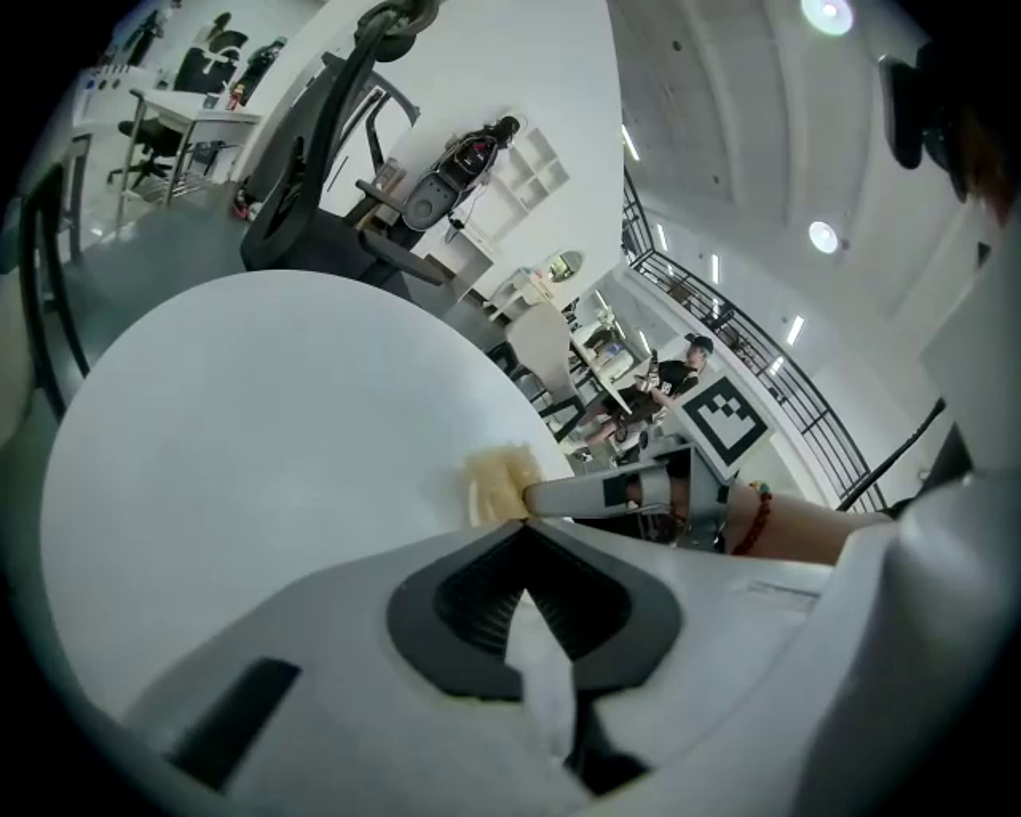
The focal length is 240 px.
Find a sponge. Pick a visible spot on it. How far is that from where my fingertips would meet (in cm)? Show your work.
Where the fingertips would meet: pixel (535, 516), depth ≈ 11.0 cm
Sponge: pixel (498, 481), depth ≈ 18.4 cm
Ahead = object depth - fingertip depth = 18.4 - 11.0 = 7.4 cm
Right of the fingertips ≈ -2.4 cm
Down from the fingertips ≈ 0.6 cm
Distance = √(ahead² + right² + down²) = √(7.4² + (-2.4)² + 0.6²) = 7.8 cm
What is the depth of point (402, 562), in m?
0.065
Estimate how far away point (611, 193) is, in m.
2.352
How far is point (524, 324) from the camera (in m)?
0.830
